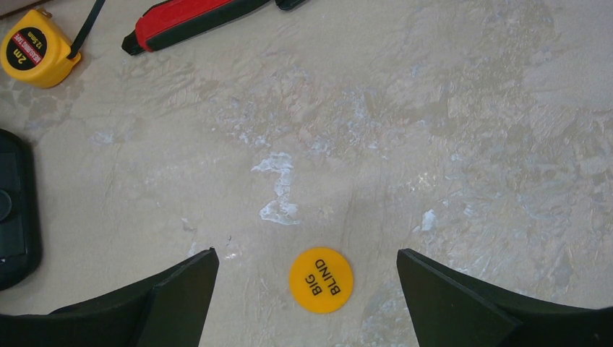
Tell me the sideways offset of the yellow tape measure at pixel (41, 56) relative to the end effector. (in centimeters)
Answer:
My estimate is 23.0 cm to the left.
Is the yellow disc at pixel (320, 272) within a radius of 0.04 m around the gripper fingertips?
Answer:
no
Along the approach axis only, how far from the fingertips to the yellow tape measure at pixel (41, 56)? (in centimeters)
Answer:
Close to 18.8 cm.
